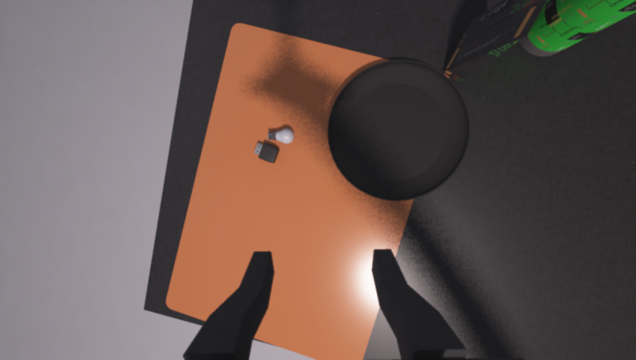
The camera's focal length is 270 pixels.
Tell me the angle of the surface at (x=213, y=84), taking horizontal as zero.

1°

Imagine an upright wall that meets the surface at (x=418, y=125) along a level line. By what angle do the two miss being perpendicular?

0°

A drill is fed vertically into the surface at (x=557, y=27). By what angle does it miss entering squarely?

90°

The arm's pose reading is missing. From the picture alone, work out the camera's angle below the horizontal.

83°

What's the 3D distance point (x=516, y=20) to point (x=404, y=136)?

15.7cm

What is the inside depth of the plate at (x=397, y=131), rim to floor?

1.3cm

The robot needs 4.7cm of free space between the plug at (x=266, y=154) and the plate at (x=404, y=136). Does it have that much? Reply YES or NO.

YES

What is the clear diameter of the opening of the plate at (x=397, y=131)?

17.7cm

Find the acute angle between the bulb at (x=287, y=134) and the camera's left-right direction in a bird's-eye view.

1°

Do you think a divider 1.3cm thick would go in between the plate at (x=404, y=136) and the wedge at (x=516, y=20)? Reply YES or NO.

NO

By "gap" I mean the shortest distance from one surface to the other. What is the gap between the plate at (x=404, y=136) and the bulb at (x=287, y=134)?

4.7cm

